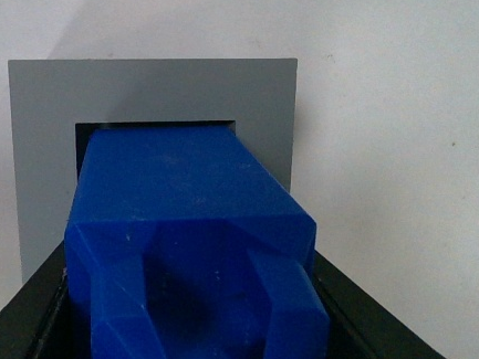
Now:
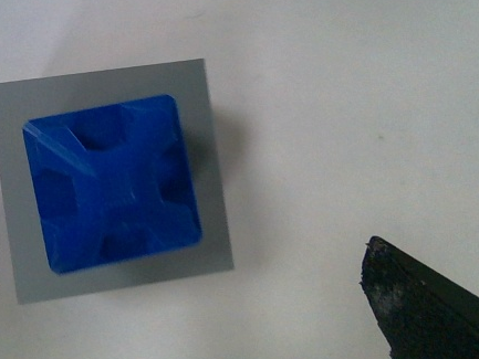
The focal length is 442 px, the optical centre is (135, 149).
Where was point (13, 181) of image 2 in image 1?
[31, 193]
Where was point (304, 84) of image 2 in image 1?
[381, 70]
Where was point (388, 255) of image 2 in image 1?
on the gripper
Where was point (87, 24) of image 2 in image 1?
out of view
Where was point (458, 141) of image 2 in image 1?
out of view
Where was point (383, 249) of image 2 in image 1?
on the gripper
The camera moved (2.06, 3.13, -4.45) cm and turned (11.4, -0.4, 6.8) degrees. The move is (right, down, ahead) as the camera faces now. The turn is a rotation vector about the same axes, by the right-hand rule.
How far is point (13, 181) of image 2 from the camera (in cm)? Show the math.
In image 1: (31, 193)
Lens distortion: small
Without the rotation = (31, 193) rotated by (-11.4, 0.4, -6.8) degrees = (41, 297)
Parallax in y = 297 − 181 = 116 px
Pixels from centre = 297 − 149 = 148 px
Depth = (focal length × move down − pixels from centre × move ahead) / parallax = (442 × 3.13 − 148 × (-4.45)) / 116 = (1383.46 − (-658.6)) / 116 = 2042.06 / 116 = 17.6 cm
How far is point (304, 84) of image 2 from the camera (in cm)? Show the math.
In image 1: (381, 70)
Lens distortion: small
Without the rotation = (381, 70) rotated by (-11.4, 0.4, -6.8) degrees = (374, 130)
Parallax in x = 374 − 304 = 70 px
Pixels from centre = 374 − 135 = 239 px
Depth = (focal length × move right − pixels from centre × move ahead) / parallax = (442 × 2.06 − 239 × (-4.45)) / 70 = (910.52 − (-1063.55)) / 70 = 1974.07 / 70 = 28.2 cm
